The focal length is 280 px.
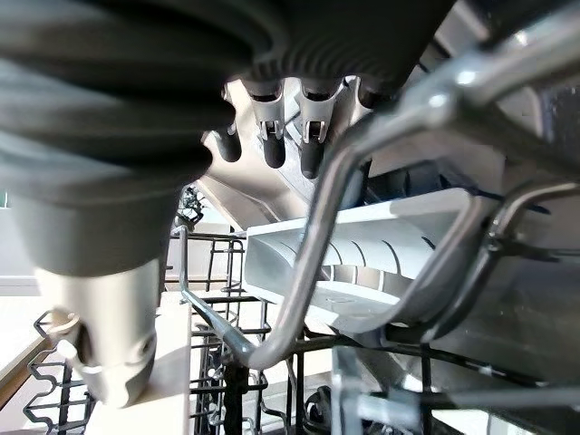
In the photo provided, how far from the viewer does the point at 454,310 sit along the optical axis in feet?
0.361

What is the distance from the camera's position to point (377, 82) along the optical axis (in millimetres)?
75

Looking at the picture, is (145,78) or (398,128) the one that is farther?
(398,128)

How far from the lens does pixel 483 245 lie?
0.312 ft

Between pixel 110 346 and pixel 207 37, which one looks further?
pixel 110 346

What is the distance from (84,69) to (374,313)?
0.125 meters

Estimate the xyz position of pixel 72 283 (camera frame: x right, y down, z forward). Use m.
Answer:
(-0.048, 0.012, 0.067)

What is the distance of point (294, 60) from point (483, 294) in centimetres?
15.0

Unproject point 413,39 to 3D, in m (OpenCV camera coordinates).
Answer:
(0.029, -0.041, 0.062)

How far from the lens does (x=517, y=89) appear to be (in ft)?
0.179

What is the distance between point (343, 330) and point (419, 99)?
0.303 feet

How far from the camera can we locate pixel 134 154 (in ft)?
0.178

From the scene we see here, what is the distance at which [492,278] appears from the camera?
13.6cm

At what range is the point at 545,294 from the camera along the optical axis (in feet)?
0.432

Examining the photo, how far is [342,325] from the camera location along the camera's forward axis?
12.4 centimetres

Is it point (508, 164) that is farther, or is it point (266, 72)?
point (508, 164)

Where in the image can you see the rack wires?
(317, 236)

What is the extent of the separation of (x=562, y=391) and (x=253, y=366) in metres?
0.140
